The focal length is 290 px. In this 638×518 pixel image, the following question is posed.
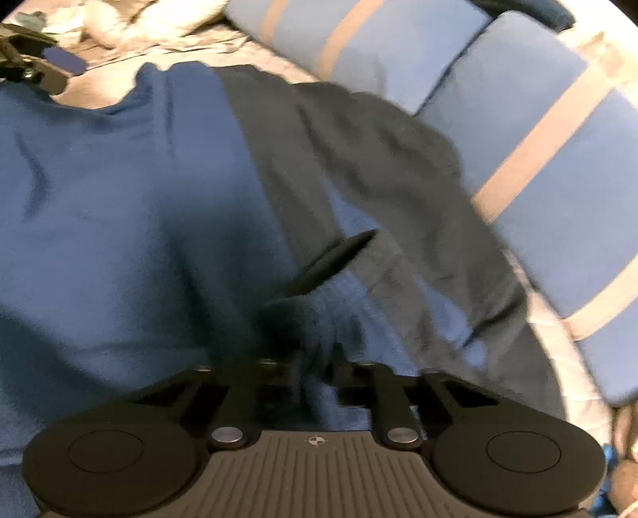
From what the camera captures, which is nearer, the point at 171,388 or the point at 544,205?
the point at 171,388

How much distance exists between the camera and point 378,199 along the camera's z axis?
290 millimetres

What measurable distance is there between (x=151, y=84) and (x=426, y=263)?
37.2 centimetres

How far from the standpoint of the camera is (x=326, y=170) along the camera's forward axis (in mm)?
303

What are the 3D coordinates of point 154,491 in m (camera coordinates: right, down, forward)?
(-0.028, 0.036, 0.036)

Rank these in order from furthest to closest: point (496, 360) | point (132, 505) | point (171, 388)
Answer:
point (496, 360) → point (171, 388) → point (132, 505)

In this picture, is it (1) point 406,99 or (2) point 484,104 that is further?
(1) point 406,99

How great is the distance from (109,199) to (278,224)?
0.478 feet

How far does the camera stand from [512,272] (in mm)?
271

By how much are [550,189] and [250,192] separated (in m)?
0.358

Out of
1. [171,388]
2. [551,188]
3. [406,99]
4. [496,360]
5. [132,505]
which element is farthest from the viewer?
[406,99]

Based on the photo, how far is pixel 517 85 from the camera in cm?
26.5

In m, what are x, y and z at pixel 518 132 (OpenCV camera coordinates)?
(0.264, -0.192, 0.288)

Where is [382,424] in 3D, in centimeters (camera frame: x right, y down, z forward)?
(1.5, 3.3, 6.1)

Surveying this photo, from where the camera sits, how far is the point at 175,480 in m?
0.040

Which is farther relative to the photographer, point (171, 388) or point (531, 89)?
point (531, 89)

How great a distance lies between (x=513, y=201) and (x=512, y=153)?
6.4 cm

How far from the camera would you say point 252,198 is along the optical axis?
23.3 centimetres

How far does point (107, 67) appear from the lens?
364mm

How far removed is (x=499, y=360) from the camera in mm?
231

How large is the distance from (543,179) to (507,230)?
9.1 centimetres

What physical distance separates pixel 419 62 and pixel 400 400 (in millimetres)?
484

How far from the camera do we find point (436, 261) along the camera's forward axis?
27.2 centimetres
